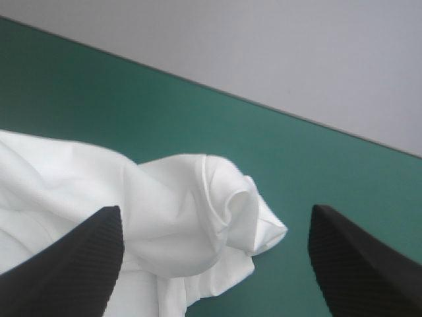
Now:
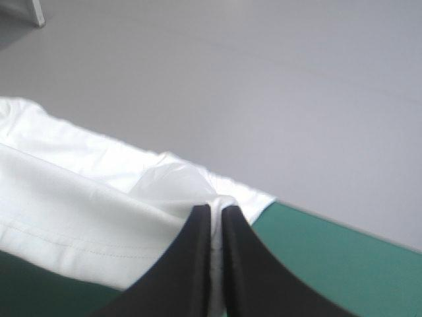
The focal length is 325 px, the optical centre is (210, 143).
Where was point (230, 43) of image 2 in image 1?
out of view
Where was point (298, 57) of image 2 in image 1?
out of view
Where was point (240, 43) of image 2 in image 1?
out of view
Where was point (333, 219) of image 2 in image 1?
[359, 131]
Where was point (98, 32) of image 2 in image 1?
out of view
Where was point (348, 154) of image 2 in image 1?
[380, 35]
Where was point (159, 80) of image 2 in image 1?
out of view
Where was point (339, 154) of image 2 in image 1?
[367, 37]
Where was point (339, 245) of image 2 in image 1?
[366, 168]
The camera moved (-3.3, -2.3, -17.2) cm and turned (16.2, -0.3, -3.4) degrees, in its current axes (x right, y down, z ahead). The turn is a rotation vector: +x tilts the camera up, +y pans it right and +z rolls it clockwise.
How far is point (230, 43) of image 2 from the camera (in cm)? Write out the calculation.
In image 1: out of view, so can't triangulate
Depth ≈ 83.7 cm
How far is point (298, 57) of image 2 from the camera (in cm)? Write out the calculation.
In image 1: out of view, so can't triangulate
Depth ≈ 83.0 cm
